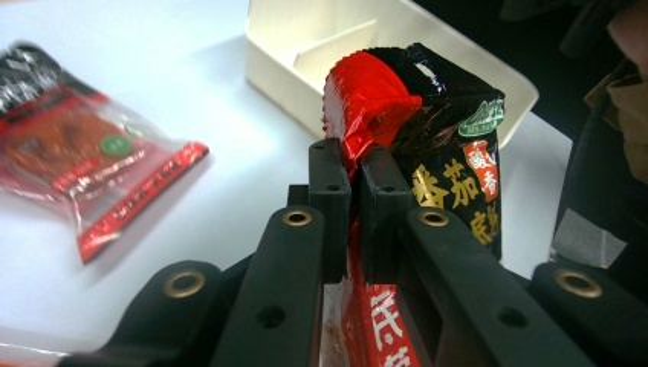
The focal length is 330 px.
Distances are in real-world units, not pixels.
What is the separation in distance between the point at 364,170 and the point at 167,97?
24.7 cm

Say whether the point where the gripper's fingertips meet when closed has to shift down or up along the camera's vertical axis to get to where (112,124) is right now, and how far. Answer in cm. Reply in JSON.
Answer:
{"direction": "up", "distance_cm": 3.5}

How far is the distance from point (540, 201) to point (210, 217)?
0.329 metres

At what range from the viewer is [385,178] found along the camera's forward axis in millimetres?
84

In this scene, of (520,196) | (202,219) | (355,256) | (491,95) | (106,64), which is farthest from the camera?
(520,196)

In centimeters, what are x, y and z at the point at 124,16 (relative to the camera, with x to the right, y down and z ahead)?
(-19.7, -16.6, 32.5)

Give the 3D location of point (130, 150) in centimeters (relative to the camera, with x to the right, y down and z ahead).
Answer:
(-12.7, -2.2, 21.6)

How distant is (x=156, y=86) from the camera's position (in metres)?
0.282

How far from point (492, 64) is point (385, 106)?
0.266 metres

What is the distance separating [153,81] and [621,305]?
320 mm

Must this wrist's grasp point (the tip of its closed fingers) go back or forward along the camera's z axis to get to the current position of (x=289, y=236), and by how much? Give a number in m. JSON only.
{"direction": "back", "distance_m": 0.039}

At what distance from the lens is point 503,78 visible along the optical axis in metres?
0.299

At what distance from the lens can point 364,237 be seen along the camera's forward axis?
0.087 metres

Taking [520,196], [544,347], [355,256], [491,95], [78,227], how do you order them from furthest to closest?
[520,196], [78,227], [491,95], [355,256], [544,347]

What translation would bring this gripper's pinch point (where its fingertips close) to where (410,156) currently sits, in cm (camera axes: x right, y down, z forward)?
(2.7, -0.5, 1.4)

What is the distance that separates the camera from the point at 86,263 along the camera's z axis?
0.573ft

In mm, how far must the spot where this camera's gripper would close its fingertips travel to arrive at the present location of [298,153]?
179

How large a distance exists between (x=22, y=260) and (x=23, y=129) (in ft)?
0.267

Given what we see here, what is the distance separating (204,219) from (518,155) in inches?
13.92

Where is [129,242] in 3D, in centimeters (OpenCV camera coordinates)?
(-11.8, 3.5, 19.9)

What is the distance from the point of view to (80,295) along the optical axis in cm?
17.5

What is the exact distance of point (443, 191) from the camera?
0.130 metres

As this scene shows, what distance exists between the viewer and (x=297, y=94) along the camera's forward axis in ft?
0.908

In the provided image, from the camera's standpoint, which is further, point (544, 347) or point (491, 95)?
point (491, 95)

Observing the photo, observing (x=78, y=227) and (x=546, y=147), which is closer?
(x=78, y=227)

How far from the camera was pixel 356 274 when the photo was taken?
0.312 ft

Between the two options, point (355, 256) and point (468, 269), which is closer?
point (468, 269)
